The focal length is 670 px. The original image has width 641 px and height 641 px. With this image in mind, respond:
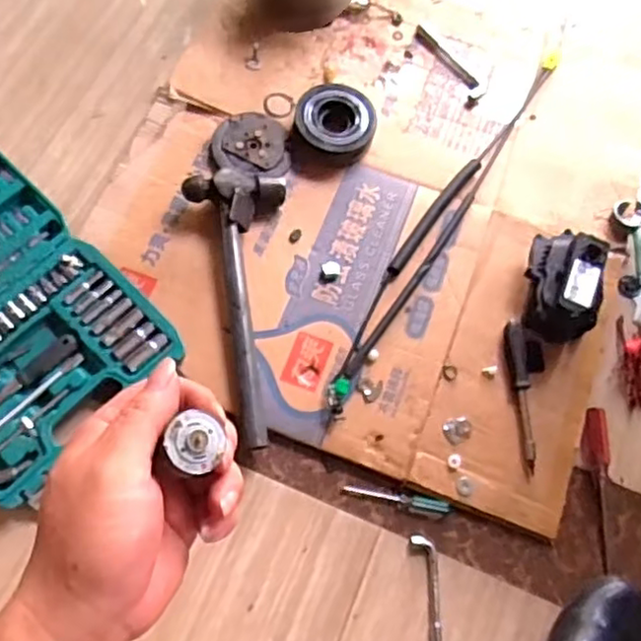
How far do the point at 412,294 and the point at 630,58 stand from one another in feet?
1.699

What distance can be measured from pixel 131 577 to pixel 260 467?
1.493 ft

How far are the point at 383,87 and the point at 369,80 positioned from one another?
0.022 metres

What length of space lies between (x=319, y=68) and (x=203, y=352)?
444mm

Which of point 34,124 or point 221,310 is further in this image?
point 34,124

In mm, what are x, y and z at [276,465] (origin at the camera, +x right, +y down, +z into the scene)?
(-48, 158, 730)

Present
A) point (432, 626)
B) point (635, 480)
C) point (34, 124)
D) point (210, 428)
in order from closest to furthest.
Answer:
1. point (210, 428)
2. point (432, 626)
3. point (635, 480)
4. point (34, 124)

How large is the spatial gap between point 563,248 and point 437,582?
0.398m

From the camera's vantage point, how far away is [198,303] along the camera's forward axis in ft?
2.536

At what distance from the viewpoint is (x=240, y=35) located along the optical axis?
928 mm

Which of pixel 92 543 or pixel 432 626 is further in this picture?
pixel 432 626

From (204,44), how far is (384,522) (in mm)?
666

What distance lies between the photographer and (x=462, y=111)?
91.7cm

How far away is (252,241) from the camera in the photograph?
0.811 metres

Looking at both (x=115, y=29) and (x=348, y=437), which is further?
(x=115, y=29)

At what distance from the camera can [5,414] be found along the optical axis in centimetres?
70.2

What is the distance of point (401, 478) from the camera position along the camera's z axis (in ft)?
2.379

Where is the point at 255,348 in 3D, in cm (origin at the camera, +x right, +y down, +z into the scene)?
(-7.3, 3.2, 75.5)

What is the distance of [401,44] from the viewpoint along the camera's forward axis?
95.3 centimetres

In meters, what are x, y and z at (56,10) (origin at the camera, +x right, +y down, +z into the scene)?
(-0.369, -0.434, 0.938)

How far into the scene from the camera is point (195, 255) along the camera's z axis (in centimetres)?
80.3

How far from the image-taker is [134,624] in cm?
28.9

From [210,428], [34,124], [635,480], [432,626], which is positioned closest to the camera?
[210,428]
